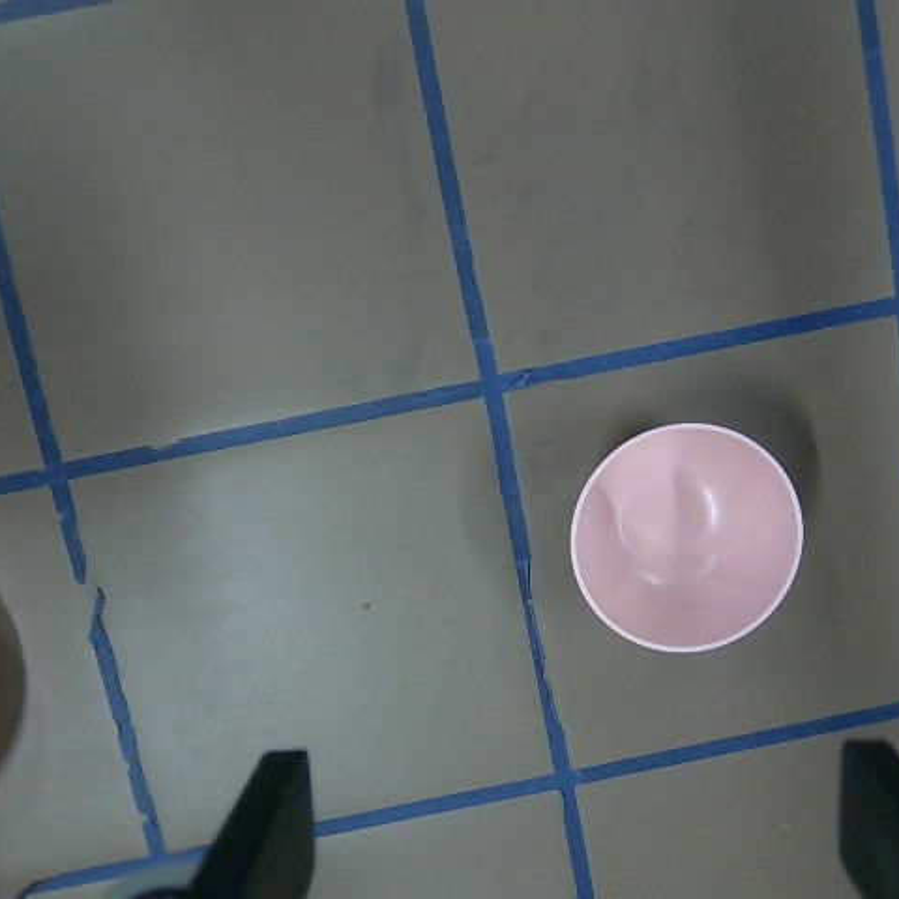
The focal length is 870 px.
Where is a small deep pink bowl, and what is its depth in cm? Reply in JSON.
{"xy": [686, 519], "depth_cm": 49.0}
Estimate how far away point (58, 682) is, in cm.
49.0
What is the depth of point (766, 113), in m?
0.462
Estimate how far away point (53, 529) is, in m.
0.477
